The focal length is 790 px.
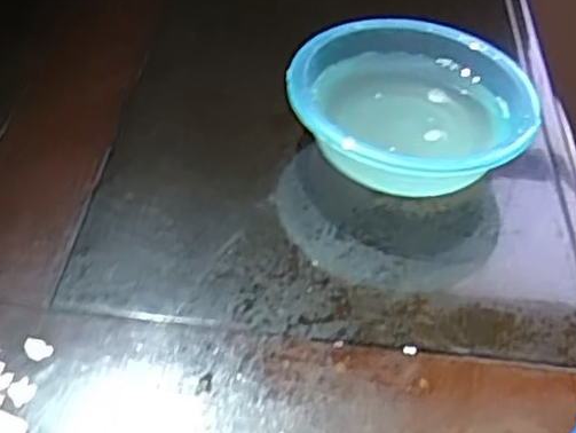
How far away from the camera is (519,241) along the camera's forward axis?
2.031 feet

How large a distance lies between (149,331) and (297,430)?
0.117 m

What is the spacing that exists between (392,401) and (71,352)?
206mm

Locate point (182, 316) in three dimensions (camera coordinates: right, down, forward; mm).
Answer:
(-71, 66, 547)

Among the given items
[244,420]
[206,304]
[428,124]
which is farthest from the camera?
[428,124]

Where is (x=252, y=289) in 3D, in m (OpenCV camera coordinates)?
(-0.025, 0.050, 0.568)

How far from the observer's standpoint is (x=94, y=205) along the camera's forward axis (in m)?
0.611

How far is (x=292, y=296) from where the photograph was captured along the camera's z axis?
0.566m

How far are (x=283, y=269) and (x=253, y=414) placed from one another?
0.116 m

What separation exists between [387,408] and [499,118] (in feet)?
0.877

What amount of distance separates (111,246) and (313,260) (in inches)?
5.80

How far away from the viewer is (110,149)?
2.153 feet

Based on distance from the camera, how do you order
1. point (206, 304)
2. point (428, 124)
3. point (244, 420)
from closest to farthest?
point (244, 420)
point (206, 304)
point (428, 124)

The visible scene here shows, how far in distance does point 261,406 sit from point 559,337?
214mm

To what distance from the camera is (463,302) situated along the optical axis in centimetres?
57.3

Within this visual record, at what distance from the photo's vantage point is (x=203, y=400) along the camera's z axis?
50.5cm

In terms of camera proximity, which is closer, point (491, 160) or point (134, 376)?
point (134, 376)

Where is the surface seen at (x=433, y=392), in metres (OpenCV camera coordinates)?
(0.093, 0.111, 0.521)

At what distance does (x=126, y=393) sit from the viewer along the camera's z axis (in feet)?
1.664

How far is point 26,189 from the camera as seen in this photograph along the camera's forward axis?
620mm

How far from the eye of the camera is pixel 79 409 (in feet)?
1.627

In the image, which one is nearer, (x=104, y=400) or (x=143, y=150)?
(x=104, y=400)

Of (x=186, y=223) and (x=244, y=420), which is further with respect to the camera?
(x=186, y=223)
